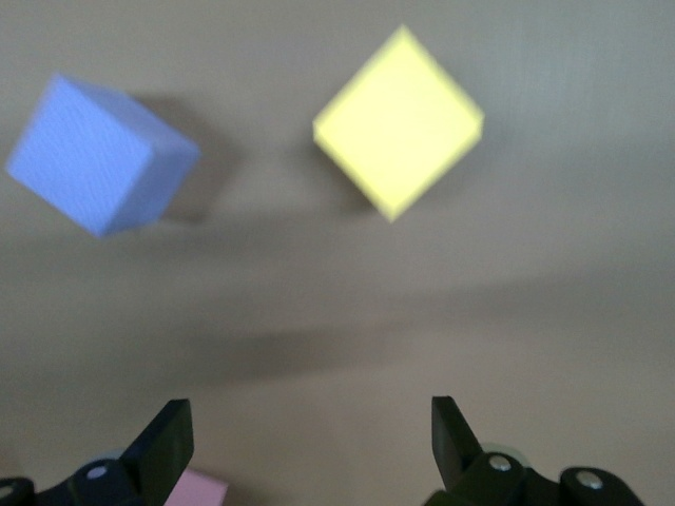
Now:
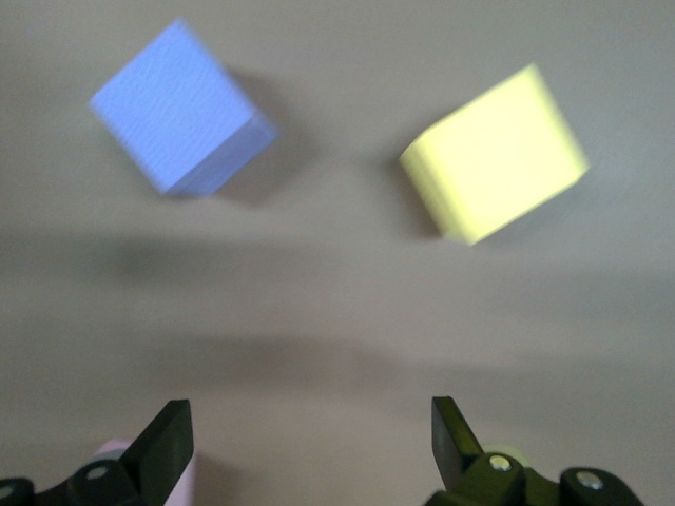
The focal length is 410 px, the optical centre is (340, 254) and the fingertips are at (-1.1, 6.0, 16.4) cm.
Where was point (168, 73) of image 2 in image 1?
[65, 127]
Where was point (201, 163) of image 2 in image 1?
[123, 202]
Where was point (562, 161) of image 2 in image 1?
[457, 116]
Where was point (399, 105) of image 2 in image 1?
[306, 89]
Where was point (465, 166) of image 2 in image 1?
[365, 144]
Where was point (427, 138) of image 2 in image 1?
[324, 129]
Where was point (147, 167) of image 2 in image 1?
[74, 218]
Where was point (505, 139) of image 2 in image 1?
[396, 109]
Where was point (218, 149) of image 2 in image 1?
[134, 185]
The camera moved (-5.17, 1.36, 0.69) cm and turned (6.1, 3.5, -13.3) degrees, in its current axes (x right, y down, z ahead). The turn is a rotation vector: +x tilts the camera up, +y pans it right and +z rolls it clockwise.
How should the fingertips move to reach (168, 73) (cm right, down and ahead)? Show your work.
Same point in image 1: (65, 127)
Lens distortion: small
With the camera's turn undone = (65, 127) rotated by (-6.1, -3.5, 13.3) degrees = (70, 107)
Disparity in x = 70 - 168 = -98 px
Pixels from centre = 70 - 340 = -270 px
Depth = (focal length * move right - pixels from centre * move ahead) / disparity = (410 * (-5.17) - (-270) * 0.69) / (-98) = (-2119.7 - (-186.3)) / (-98) = -1933.4 / (-98) = 19.7 cm
Right of the camera ~ -8.4 cm
Down from the camera ~ -8.8 cm
Offset = (right, down, depth) - fingertips = (-8.4, -8.8, 19.7) - (-1.1, 6.0, 16.4) = (-7.3, -14.8, 3.3) cm
Between the fingers? no
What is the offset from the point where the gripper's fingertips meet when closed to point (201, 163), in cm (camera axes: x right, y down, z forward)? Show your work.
Same point in image 1: (123, 202)
Lens distortion: small
With the camera's turn undone = (123, 202) rotated by (-6.1, -3.5, 13.3) degrees = (107, 192)
Disparity in x = 107 - 201 = -94 px
Pixels from centre = 107 - 340 = -233 px
Depth = (focal length * move right - pixels from centre * move ahead) / disparity = (410 * (-5.17) - (-233) * 0.69) / (-94) = (-2119.7 - (-160.77)) / (-94) = -1958.93 / (-94) = 20.8 cm
Right of the camera = (x - centre x) * depth / focal length = (201 - 340) * 20.8 / 410 = -7.1 cm
Down from the camera = (y - centre y) * depth / focal length = (163 - 254) * 20.8 / 410 = -4.6 cm
Offset = (right, down, depth) - fingertips = (-7.1, -4.6, 20.8) - (-1.1, 6.0, 16.4) = (-6.0, -10.6, 4.4) cm
Between the fingers? no
